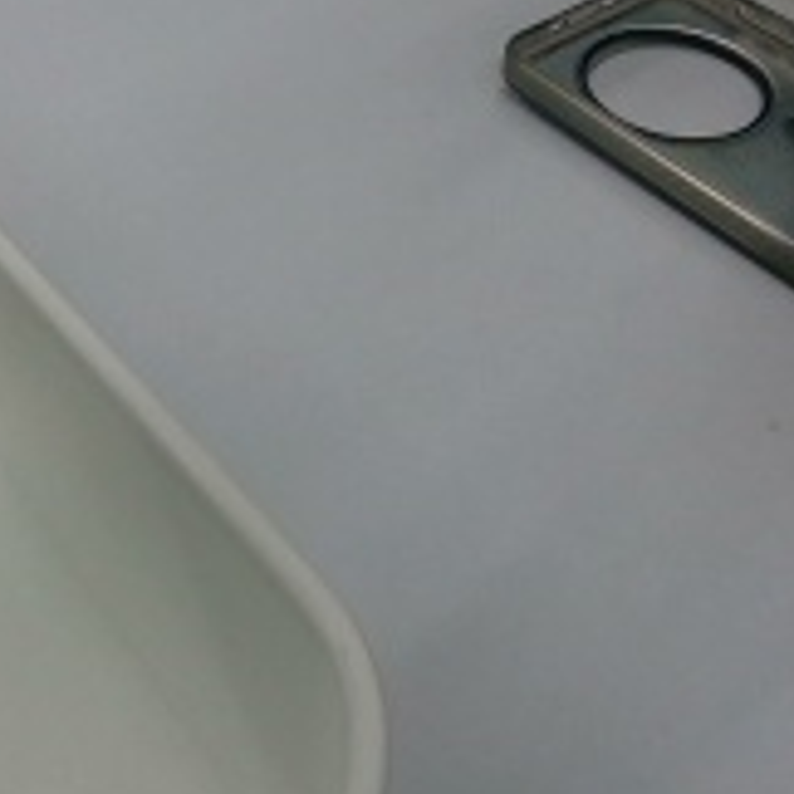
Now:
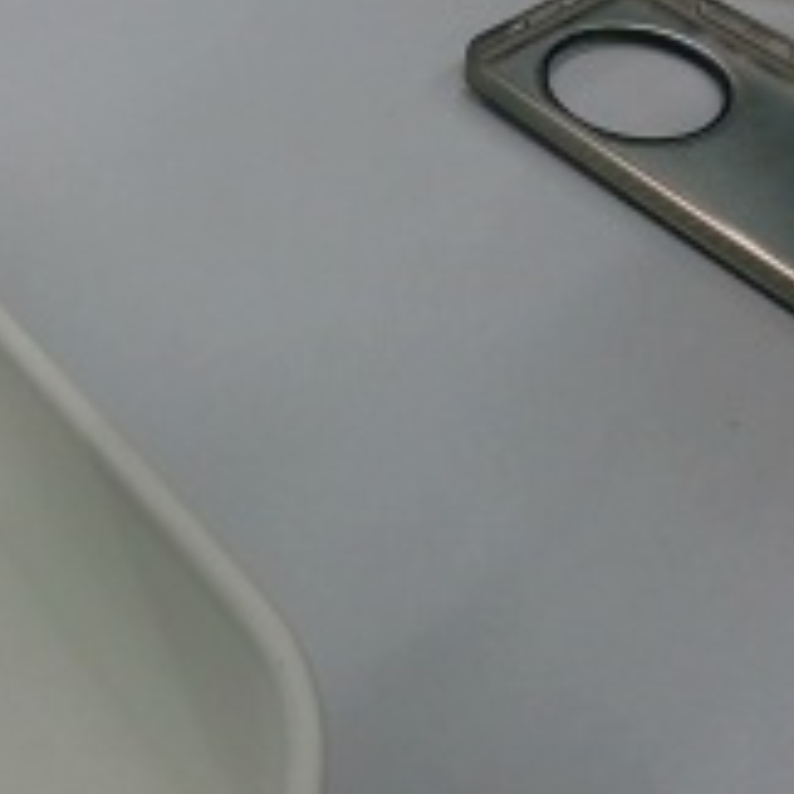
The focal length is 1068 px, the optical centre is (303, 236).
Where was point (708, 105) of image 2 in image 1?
[748, 106]
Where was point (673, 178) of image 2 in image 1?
[715, 178]
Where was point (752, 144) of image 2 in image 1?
[792, 145]
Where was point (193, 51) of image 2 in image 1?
[231, 47]
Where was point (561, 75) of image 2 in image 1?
[599, 75]
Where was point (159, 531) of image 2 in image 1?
[217, 517]
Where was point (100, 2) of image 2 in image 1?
out of view
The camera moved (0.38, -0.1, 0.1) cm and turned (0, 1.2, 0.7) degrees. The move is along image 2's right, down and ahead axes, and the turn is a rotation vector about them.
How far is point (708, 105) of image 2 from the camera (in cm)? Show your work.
In image 1: (748, 106)
Lens distortion: small
Corrected for the turn = (748, 106) rotated by (0, -1.2, -0.7) degrees = (720, 102)
Shift in x = 720 - 708 = 12 px
Pixels from centre = 720 - 303 = 417 px
Depth = (focal length * move right - pixels from centre * move ahead) / shift = (1068 * 0.38 - 417 * 0.1) / 12 = (405.84 - 41.7) / 12 = 364.14 / 12 = 30.3 cm
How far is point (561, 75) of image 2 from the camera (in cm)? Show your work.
In image 1: (599, 75)
Lens distortion: small
Corrected for the turn = (599, 75) rotated by (0, -1.2, -0.7) degrees = (573, 72)
Shift in x = 573 - 561 = 12 px
Pixels from centre = 573 - 303 = 270 px
Depth = (focal length * move right - pixels from centre * move ahead) / shift = (1068 * 0.38 - 270 * 0.1) / 12 = (405.84 - 27) / 12 = 378.84 / 12 = 31.6 cm
